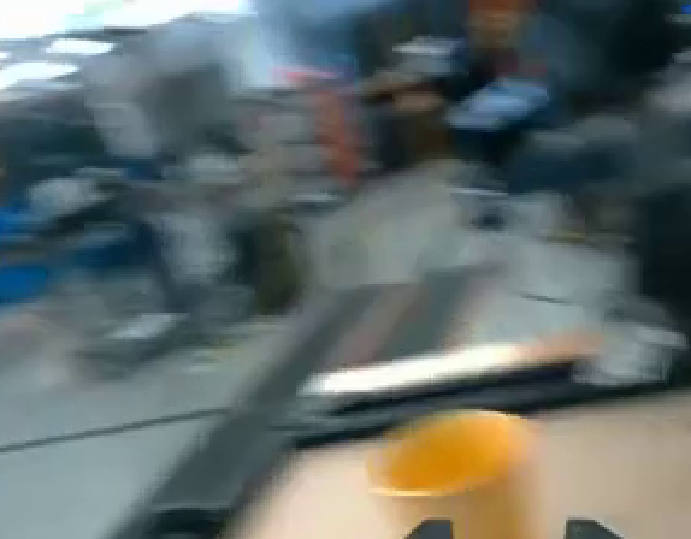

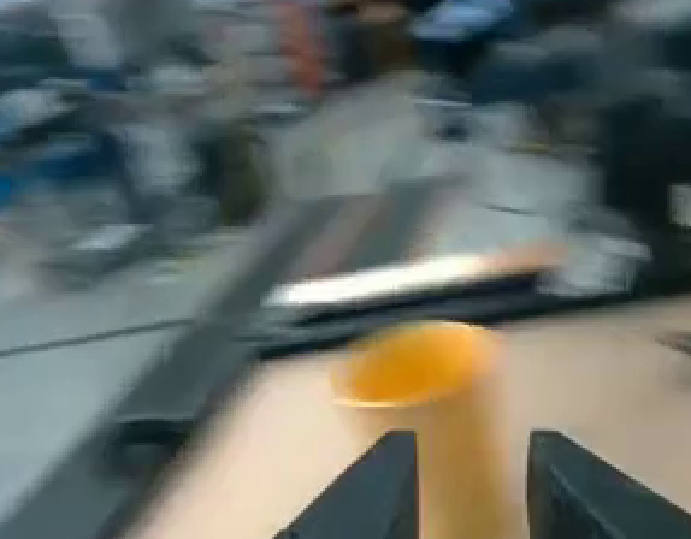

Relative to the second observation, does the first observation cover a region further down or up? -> Up
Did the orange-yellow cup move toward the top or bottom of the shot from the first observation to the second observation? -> Top
